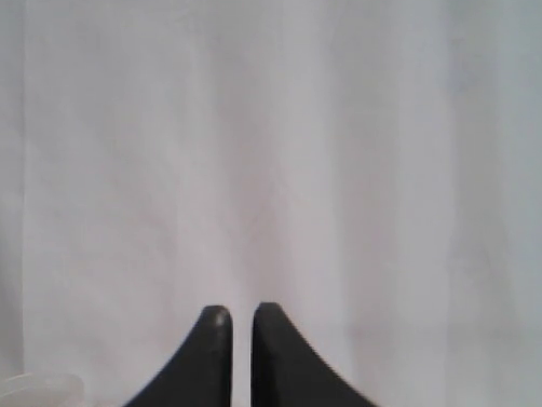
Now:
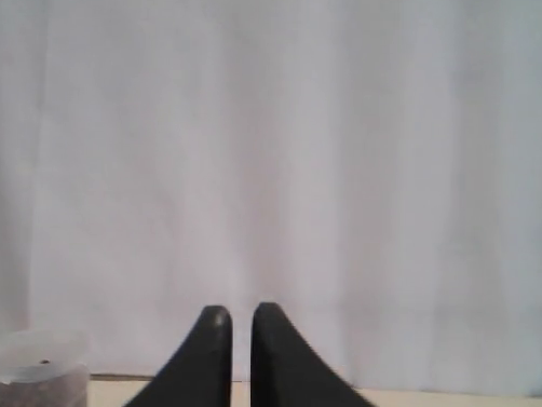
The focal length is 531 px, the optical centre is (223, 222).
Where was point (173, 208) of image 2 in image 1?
[171, 235]
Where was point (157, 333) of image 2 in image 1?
[158, 365]
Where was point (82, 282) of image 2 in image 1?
[78, 314]
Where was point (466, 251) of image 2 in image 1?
[479, 270]
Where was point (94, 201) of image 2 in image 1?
[89, 229]
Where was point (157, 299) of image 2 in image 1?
[157, 330]
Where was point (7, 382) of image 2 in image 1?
out of view
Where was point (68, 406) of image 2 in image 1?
out of view
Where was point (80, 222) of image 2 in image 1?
[75, 252]
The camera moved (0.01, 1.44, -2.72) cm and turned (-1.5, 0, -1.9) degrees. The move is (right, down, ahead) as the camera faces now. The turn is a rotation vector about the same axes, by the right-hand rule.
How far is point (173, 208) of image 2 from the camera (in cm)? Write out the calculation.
Same point in image 1: (171, 235)
Lens distortion: small
Corrected for the turn = (171, 235) rotated by (1.5, 0, 1.9) degrees = (171, 219)
Disparity in y = 219 − 208 = 11 px
Pixels from centre = 219 − 222 = -3 px
Depth = (focal length × move down − pixels from centre × move ahead) / disparity = (531 × 1.44 − (-3) × (-2.72)) / 11 = (764.64 − 8.16) / 11 = 756.48 / 11 = 68.8 cm
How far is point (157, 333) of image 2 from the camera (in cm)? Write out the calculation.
Same point in image 1: (158, 365)
Lens distortion: small
Corrected for the turn = (158, 365) rotated by (1.5, 0, 1.9) degrees = (154, 348)
Disparity in y = 348 − 333 = 15 px
Pixels from centre = 348 − 222 = 126 px
Depth = (focal length × move down − pixels from centre × move ahead) / disparity = (531 × 1.44 − 126 × (-2.72)) / 15 = (764.64 − (-342.72)) / 15 = 1107.36 / 15 = 73.8 cm
